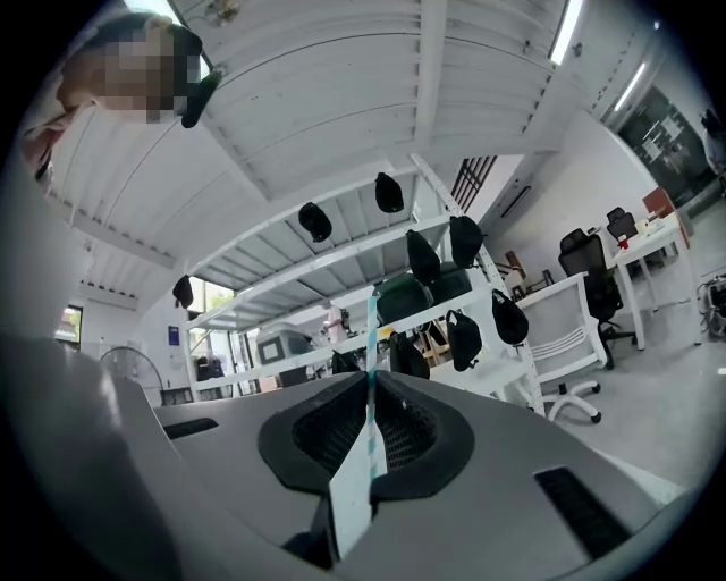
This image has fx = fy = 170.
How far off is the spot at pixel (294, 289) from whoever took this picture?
1.05 metres or so.
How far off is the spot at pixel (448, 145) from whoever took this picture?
1.71 metres or so.
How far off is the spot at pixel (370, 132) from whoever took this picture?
1.47 metres or so.
